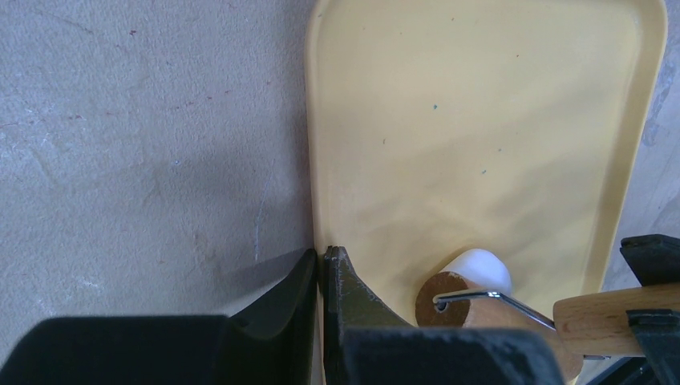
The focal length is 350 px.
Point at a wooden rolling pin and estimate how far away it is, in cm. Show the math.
Position in the image: (591, 318)
Endpoints: (615, 291), (623, 355)
Span in pixels = sqrt((623 - 615)^2 + (355 - 291)^2) = 64 px
Physical span ≈ 2.2 cm
Depth = focal length * physical span / span in pixels = 350 * 2.2 / 64 = 12.0 cm
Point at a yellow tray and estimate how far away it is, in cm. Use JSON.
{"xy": [478, 96], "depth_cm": 16.4}
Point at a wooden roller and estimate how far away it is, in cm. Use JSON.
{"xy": [485, 312], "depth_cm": 15.8}
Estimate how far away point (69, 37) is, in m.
0.097
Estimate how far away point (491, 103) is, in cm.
16.9
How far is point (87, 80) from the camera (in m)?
0.101
